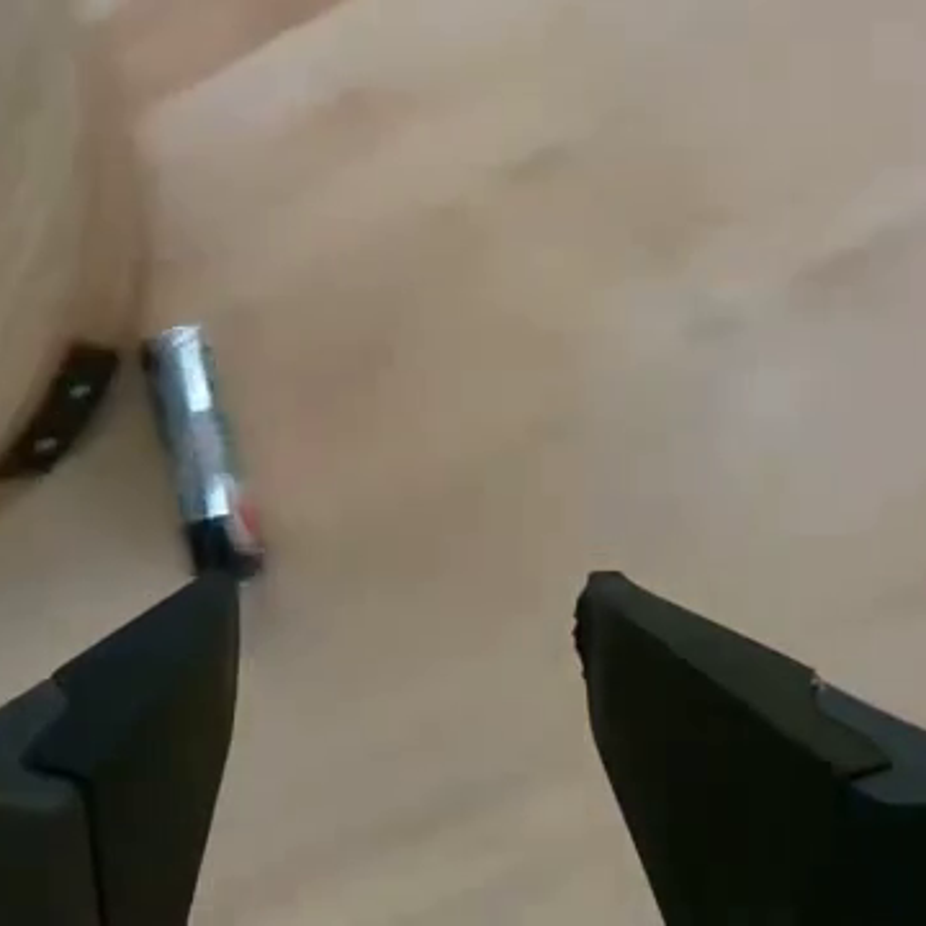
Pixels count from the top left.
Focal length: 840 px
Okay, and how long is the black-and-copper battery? 52 millimeters
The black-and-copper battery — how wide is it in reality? 13 millimeters
